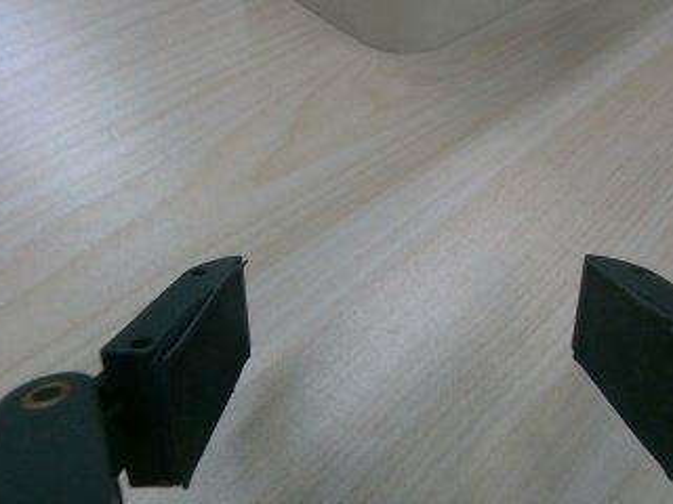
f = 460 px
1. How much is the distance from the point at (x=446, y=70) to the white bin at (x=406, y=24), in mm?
about 25 mm
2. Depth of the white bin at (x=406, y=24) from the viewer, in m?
about 0.184 m
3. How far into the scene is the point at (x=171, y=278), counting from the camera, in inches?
about 5.4 in
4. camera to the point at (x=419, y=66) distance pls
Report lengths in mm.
about 191 mm
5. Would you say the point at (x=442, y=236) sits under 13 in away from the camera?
yes
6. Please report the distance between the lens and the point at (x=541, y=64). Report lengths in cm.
about 19.0 cm
